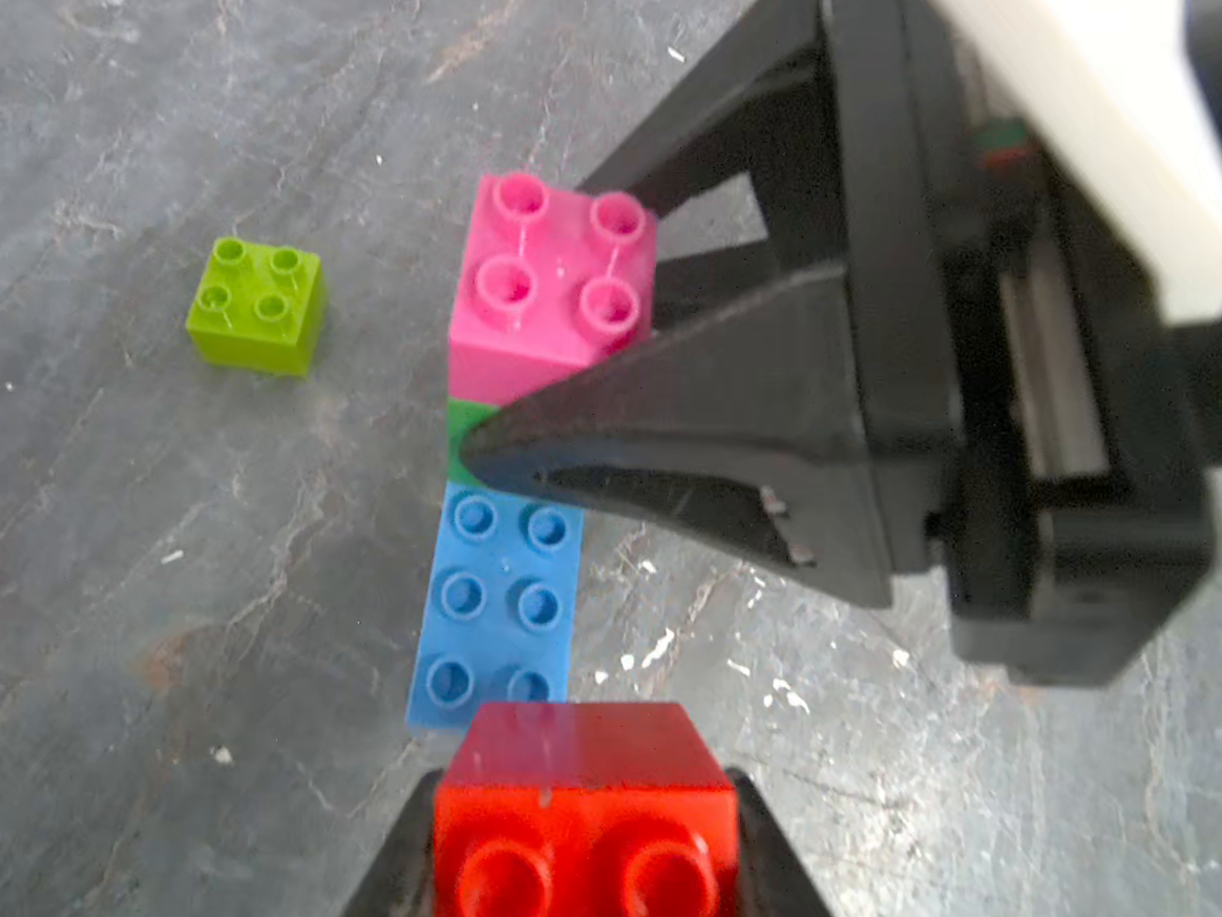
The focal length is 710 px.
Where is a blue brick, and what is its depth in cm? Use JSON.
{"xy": [508, 546], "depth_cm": 15.2}
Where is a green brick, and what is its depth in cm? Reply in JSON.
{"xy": [256, 310], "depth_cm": 20.7}
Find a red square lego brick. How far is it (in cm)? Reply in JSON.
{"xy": [585, 800], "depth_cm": 7.4}
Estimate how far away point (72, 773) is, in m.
0.174
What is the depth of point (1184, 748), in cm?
22.7
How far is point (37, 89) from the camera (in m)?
0.253
